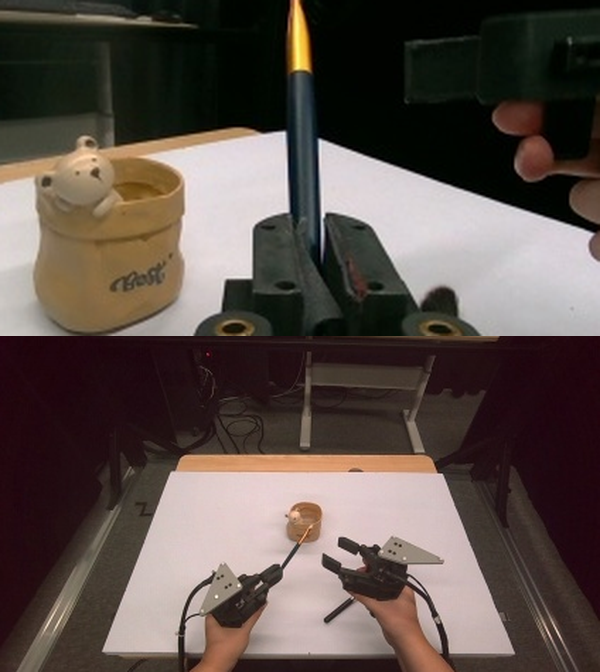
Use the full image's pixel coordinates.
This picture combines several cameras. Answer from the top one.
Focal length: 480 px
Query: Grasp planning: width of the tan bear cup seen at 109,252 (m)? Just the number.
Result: 0.072
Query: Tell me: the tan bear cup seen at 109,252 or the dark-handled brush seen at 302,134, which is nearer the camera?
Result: dark-handled brush
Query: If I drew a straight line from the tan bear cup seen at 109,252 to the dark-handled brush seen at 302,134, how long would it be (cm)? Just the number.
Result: 16.6
